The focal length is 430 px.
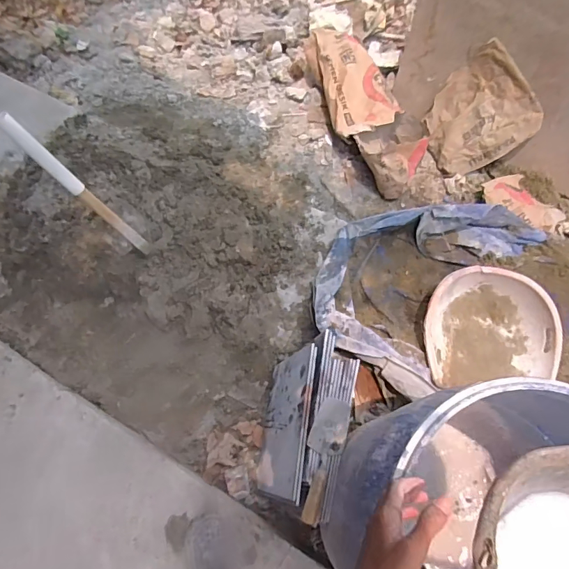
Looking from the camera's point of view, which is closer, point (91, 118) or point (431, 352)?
point (431, 352)

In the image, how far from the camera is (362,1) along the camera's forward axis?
78.61 inches

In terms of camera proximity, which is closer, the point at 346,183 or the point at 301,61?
the point at 346,183

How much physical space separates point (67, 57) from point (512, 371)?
230.6cm

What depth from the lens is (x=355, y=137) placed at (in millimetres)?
1645

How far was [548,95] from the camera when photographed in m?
1.536

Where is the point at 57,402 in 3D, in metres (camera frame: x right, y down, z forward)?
(-0.716, 0.373, 1.370)

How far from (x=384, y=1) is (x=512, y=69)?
0.884 m

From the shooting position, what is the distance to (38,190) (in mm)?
1600

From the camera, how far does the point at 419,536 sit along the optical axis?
40.4cm

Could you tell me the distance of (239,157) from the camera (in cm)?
177.1

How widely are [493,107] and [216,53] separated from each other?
1.233m

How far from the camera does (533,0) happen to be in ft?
4.573

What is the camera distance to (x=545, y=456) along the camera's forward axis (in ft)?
1.500

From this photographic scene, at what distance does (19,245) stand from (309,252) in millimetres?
1060

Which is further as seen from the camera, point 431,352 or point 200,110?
point 200,110

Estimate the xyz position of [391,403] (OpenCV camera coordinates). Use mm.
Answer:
(340, 378, 1380)

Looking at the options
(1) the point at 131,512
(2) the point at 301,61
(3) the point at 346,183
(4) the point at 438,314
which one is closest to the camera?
(1) the point at 131,512

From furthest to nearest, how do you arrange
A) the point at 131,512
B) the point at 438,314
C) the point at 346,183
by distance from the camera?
the point at 346,183
the point at 438,314
the point at 131,512

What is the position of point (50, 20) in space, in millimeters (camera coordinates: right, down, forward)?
(-1201, -1355, 2231)

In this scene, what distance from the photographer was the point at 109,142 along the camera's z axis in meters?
1.758

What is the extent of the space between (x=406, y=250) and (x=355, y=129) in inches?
19.55

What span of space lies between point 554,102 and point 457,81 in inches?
13.85
